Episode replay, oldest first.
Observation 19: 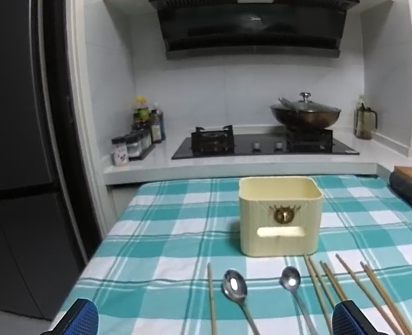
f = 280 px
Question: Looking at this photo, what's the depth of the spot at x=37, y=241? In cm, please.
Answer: 105.3

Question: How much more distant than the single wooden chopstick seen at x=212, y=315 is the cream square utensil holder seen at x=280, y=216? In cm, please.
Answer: 10.9

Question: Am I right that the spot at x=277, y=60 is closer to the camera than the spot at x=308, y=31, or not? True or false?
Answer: false

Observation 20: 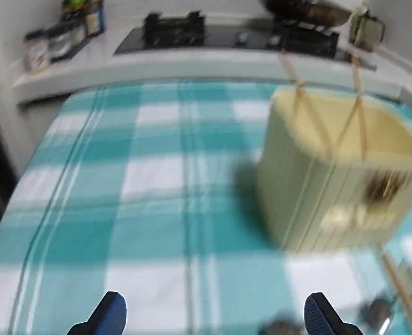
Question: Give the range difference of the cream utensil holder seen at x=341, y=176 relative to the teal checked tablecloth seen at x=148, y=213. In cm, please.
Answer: -10.5

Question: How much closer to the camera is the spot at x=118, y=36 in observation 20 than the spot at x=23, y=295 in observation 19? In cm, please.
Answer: 32.8

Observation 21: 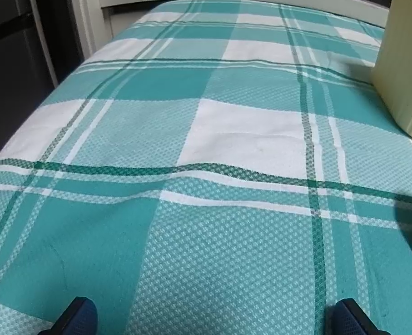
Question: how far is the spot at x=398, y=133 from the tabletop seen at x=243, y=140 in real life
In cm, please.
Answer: 13.8

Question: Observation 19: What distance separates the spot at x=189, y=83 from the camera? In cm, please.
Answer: 146.8

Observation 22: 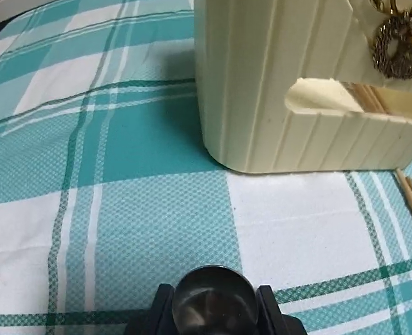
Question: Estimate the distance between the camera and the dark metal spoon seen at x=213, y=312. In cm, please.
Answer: 9.4

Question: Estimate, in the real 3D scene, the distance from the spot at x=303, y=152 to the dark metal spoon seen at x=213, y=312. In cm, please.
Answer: 9.6

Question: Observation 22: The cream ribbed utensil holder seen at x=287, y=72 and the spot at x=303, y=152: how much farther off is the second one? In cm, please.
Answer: 4.1

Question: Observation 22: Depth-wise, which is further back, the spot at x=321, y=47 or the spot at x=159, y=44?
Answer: spot at x=159, y=44

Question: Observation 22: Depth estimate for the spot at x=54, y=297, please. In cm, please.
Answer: 11.4

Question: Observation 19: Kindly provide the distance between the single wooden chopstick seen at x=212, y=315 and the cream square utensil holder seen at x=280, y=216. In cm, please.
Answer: 21.7

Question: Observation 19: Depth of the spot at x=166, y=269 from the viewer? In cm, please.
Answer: 51.3

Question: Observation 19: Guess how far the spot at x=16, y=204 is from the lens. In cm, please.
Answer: 101.0

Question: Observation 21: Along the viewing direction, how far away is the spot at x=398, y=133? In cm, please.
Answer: 19.6

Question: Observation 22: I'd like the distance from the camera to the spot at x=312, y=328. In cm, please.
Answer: 10.7

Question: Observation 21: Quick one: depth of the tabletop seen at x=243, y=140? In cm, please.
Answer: 17.8

